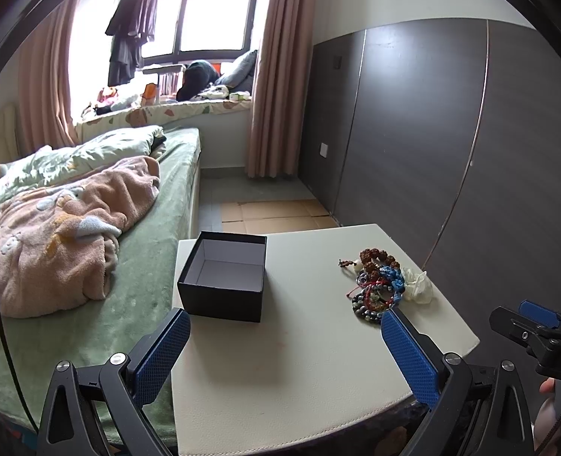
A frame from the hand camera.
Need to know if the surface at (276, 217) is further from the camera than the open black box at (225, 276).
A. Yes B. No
A
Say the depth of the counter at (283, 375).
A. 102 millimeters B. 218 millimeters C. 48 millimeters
B
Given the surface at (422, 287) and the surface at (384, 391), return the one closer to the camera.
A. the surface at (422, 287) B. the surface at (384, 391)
B
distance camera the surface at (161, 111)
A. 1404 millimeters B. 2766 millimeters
A
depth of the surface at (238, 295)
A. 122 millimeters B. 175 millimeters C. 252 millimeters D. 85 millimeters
C
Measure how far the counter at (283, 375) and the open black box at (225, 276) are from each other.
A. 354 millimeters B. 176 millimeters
B
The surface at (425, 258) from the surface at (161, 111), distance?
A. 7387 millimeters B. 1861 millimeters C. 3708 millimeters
B
